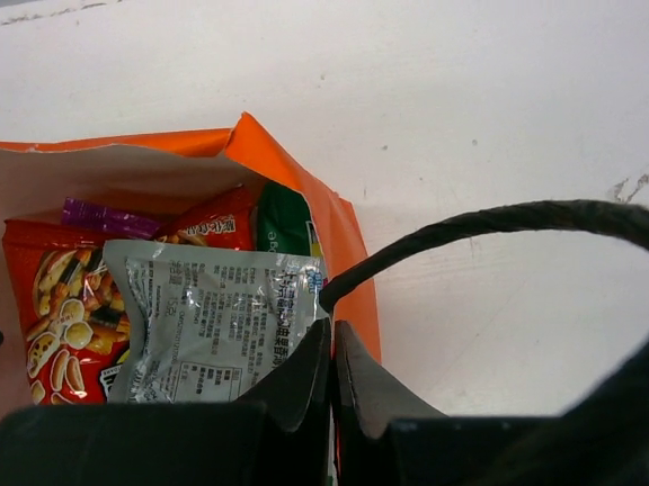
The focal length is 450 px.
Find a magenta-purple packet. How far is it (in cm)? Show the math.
Pixel: (83, 214)
Opposite edges: (62, 210), (157, 229)
Apparent size = sqrt((157 - 62)^2 + (229 - 210)^2) = 97 px
Real size ≈ 4.1 cm
Depth = focal length * real size / apparent size = 450 * 4.1 / 97 = 19.0 cm
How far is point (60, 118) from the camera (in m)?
0.400
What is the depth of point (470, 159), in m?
0.373
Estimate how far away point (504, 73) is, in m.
0.374
